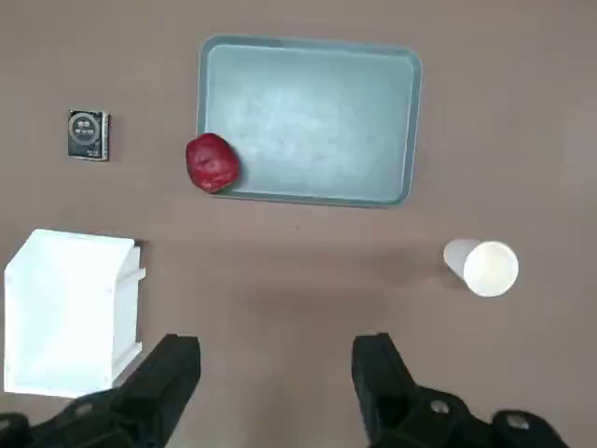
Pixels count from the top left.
what depth is the white box at (71, 308) at
Answer in millimetres. Number only. Answer: 566
What's the depth to the flat gray-green tray at (318, 113) in millimetres? Number only. Answer: 578
Which has the lower depth value, the round dark-red apple at (214, 161) or pixel (219, 296)? Answer: round dark-red apple at (214, 161)
What is the distance between the camera and pixel (219, 168) in millimetres? Number only. Answer: 526
